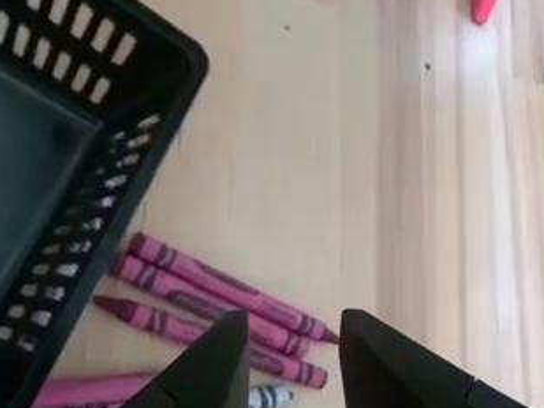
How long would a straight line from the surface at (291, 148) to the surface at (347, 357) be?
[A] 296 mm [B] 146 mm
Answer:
[B] 146 mm
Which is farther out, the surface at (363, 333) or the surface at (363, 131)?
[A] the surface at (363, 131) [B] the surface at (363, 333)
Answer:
[A] the surface at (363, 131)
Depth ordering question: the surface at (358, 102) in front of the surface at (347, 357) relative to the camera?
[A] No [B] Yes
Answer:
[A] No
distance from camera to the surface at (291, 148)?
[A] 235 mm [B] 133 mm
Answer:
[A] 235 mm
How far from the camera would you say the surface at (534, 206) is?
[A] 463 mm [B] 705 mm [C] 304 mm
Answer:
[C] 304 mm
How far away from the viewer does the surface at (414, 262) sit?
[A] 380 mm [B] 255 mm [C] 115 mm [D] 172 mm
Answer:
[B] 255 mm
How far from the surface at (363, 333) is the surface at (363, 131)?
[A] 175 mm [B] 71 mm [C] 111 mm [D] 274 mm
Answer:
[A] 175 mm
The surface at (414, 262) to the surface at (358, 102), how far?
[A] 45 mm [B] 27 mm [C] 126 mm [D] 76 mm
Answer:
[D] 76 mm
